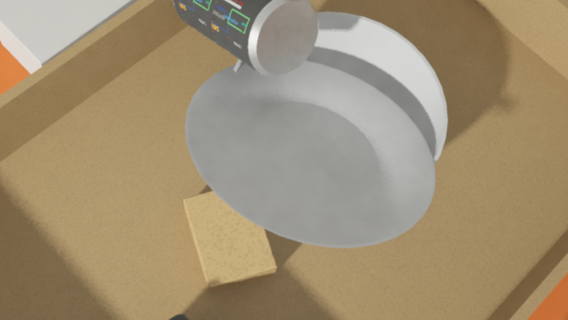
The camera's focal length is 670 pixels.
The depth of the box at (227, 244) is 54 cm.
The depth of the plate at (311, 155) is 53 cm.
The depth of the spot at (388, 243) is 59 cm.
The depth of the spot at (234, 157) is 50 cm.
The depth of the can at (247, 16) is 49 cm.
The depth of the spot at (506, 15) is 67 cm.
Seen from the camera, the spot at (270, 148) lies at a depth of 52 cm.
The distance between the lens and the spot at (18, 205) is 57 cm.
